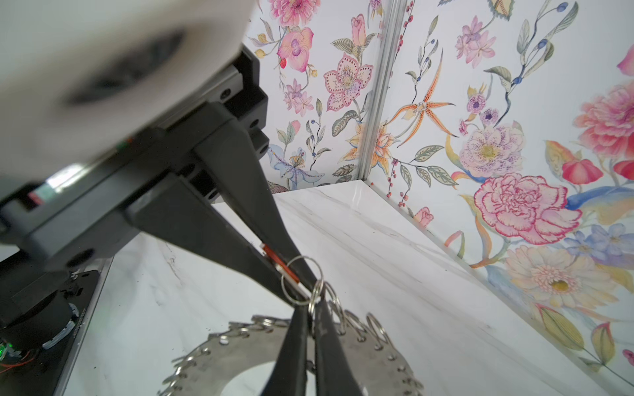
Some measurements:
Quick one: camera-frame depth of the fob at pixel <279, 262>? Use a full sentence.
The camera is separated from the fob at pixel <279, 262> by 9.1 centimetres.
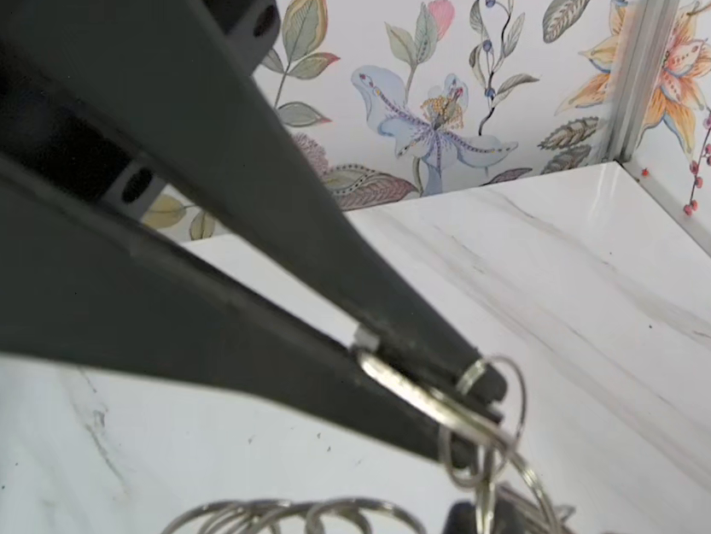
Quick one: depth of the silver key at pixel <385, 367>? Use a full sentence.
The camera is separated from the silver key at pixel <385, 367> by 8.0 centimetres.
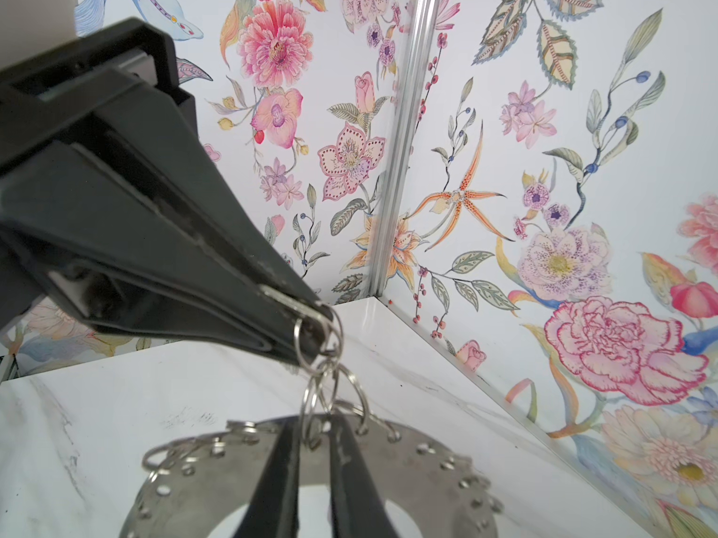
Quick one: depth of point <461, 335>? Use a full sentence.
The camera is separated from point <461, 335> by 68.4 centimetres.
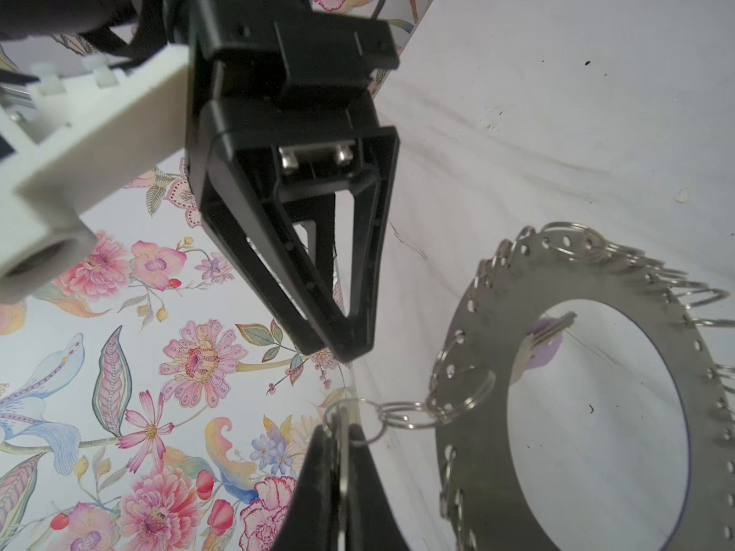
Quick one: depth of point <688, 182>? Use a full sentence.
The camera is separated from point <688, 182> by 25.6 centimetres.
